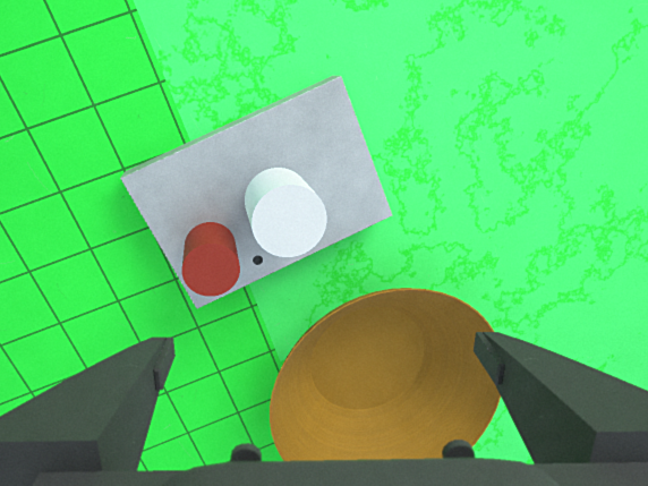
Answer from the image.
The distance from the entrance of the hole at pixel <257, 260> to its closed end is 1 cm.
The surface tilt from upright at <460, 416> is 36 deg.
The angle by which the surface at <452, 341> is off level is 48 deg.
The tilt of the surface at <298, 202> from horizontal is 0 deg.
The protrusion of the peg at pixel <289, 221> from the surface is 4 cm.
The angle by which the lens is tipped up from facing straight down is 25 deg.
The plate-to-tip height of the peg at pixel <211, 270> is 4 cm.
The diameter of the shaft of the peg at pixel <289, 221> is 4 cm.
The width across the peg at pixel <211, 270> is 3 cm.
